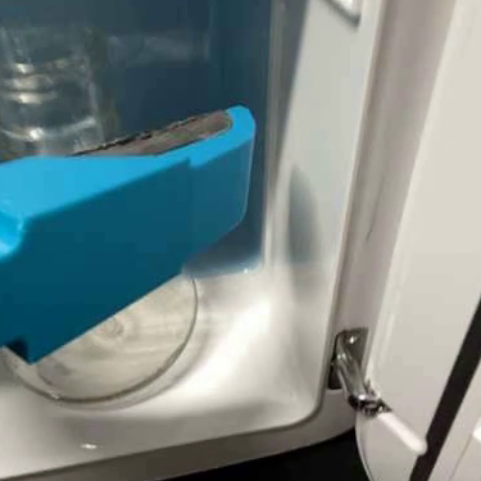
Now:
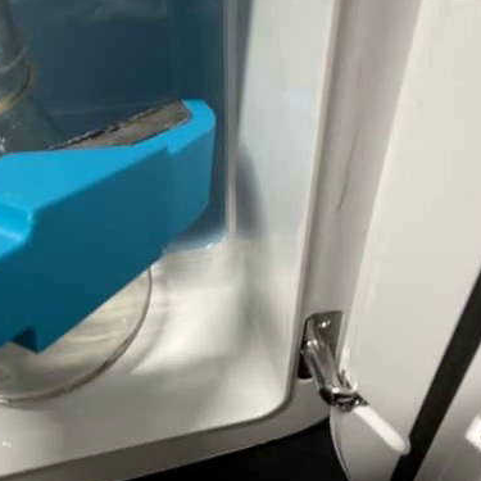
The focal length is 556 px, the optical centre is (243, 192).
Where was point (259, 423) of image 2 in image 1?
[291, 430]
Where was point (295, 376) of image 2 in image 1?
[325, 387]
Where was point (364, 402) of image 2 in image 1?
[387, 408]
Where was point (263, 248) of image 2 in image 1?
[298, 273]
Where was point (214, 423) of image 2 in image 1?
[249, 428]
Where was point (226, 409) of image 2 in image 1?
[260, 416]
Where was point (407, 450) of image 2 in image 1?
[424, 450]
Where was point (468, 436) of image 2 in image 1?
[476, 434]
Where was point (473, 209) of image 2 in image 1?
[477, 243]
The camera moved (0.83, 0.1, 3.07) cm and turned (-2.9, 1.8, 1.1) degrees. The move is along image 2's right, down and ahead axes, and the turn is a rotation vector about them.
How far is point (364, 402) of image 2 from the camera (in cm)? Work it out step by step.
In image 1: (387, 408)
Lens distortion: small
Without the rotation = (387, 408) rotated by (2.9, -1.8, -1.1) degrees = (370, 372)
Disparity in y = 372 - 402 = -30 px
Pixels from centre = 372 - 192 = 180 px
Depth = (focal length * move down - pixels from centre * move ahead) / disparity = (556 * 0.1 - 180 * 3.07) / (-30) = (55.6 - 552.6) / (-30) = -497 / (-30) = 16.6 cm
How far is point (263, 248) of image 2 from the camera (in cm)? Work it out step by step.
In image 1: (298, 273)
Lens distortion: small
Without the rotation = (298, 273) rotated by (2.9, -1.8, -1.1) degrees = (281, 243)
Disparity in x = 281 - 263 = 18 px
Pixels from centre = 281 - 243 = 38 px
Depth = (focal length * move right - pixels from centre * move ahead) / disparity = (556 * 0.83 - 38 * 3.07) / 18 = (461.48 - 116.66) / 18 = 344.82 / 18 = 19.2 cm
